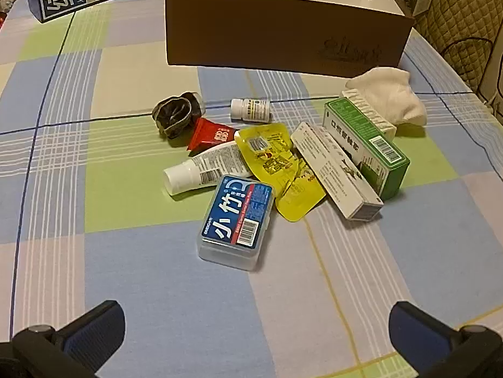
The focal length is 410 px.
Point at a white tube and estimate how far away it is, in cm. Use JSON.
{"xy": [205, 169], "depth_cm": 40.8}
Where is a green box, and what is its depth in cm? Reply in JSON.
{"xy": [382, 164], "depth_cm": 39.3}
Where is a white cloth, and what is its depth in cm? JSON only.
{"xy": [386, 88], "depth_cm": 48.8}
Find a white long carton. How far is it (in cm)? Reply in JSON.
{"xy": [355, 199], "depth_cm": 38.7}
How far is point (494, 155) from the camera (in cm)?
51.6
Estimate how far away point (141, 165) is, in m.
0.436
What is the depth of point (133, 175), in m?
0.425
